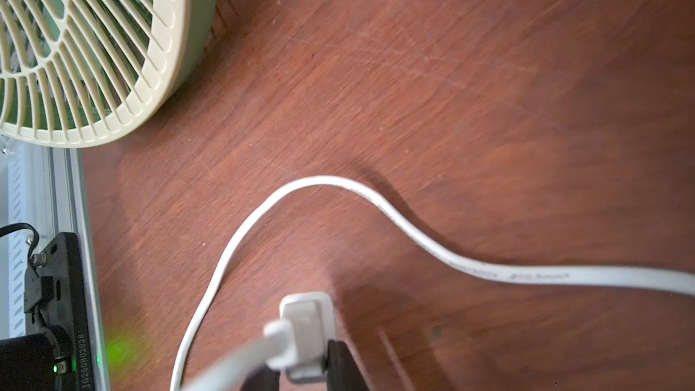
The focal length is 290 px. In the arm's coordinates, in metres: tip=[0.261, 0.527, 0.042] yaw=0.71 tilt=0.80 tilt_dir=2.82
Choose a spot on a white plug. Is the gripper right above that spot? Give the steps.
White plug: at (306, 335)
Spot straight below the gripper: (311, 363)
Error right in the image ≈ 0.005 m
Error up in the image ≈ 0.010 m
Image right, in the arm's axes = (cos(yaw), sin(yaw)) = (cos(0.71), sin(0.71)) = (0.758, 0.652)
Image up, in the arm's axes = (-sin(yaw), cos(yaw)) = (-0.652, 0.758)
Move = error right × image right + error up × image up = 0.005 × (0.758, 0.652) + 0.010 × (-0.652, 0.758) = (-0.003, 0.011) m
Goal = tip + move = (0.261, 0.527) + (-0.003, 0.011) = (0.258, 0.538) m
Length of the move = √((-0.003)² + 0.011²) = 0.011 m
Lined up (within 0.02 m)? 0.011 < 0.02, so yes
